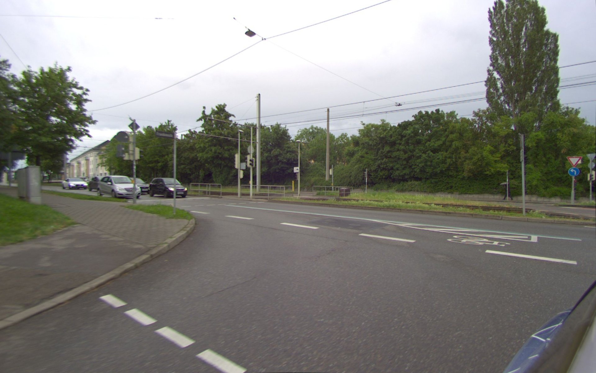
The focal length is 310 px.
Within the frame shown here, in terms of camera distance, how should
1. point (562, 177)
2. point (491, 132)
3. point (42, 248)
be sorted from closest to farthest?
1. point (42, 248)
2. point (562, 177)
3. point (491, 132)

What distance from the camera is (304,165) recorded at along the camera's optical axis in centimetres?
5181

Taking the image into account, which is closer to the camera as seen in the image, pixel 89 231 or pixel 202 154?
pixel 89 231

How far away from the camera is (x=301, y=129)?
69.7m

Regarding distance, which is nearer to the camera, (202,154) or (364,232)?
(364,232)

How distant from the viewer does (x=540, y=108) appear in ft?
111

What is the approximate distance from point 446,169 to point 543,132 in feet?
30.9

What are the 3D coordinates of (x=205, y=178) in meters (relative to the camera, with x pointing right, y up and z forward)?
(-18.59, 0.96, 64.60)

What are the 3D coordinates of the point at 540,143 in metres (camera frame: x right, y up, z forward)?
(25.58, 3.90, 31.95)

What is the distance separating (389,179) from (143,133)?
41.3 meters

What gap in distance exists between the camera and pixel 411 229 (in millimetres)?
9222

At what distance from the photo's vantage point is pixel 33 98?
1014 inches

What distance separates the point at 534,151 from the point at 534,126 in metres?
2.50

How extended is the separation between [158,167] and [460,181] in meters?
43.5

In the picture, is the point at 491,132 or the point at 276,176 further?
the point at 276,176

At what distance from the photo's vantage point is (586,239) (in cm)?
781

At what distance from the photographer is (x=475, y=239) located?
7.62 meters

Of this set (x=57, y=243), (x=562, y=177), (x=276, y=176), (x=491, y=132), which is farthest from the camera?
(x=276, y=176)

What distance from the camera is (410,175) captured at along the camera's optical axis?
127ft

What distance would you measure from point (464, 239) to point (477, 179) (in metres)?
31.0

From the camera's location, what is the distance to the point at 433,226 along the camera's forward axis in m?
9.79

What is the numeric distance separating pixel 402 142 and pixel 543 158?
571 inches

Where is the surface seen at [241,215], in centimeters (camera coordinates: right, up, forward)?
(-211, -126, 1236)
